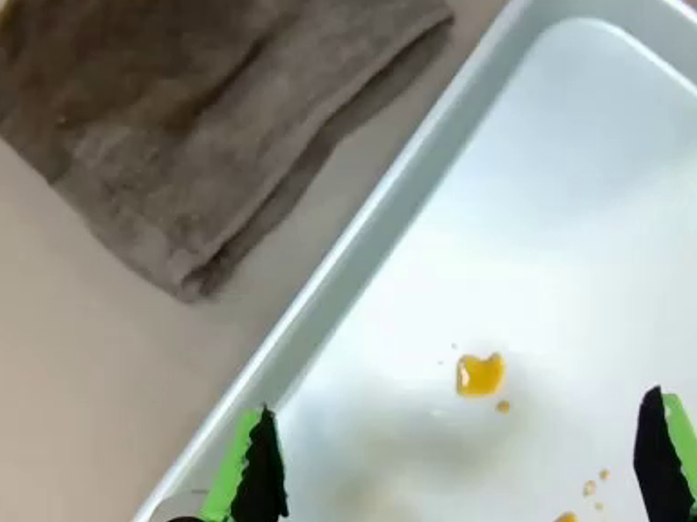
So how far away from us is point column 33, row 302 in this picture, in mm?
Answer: 246 mm
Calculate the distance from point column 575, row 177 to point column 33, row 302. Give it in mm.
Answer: 224 mm
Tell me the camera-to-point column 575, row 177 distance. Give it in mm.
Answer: 254 mm
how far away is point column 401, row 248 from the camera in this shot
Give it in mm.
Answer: 250 mm
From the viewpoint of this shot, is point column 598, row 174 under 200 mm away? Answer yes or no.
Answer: no
